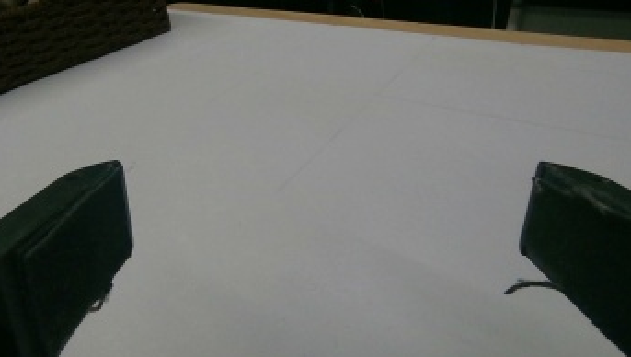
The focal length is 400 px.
1. Need the camera-distance difference: the spot at pixel [267, 234] minus the spot at pixel [449, 278]. (Unit: centimetres) Return JSON.
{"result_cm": 2.6}
2. How much is the distance from the spot at pixel [580, 356] to the spot at pixel [74, 286]? (Unit: centimetres) Return JSON.
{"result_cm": 15.3}
3. Work out how far the spot at pixel [493, 157] is from the camera's viewpoint. (Unit: centimetres) Return JSON.
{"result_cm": 23.2}
4. What's the camera's distance to the spot at pixel [378, 118]? (Unit: centimetres) Return JSON.
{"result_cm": 27.5}
5. Depth-wise, which is further back, the spot at pixel [74, 286] or the spot at pixel [199, 127]? Return JSON.
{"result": "spot at pixel [199, 127]"}
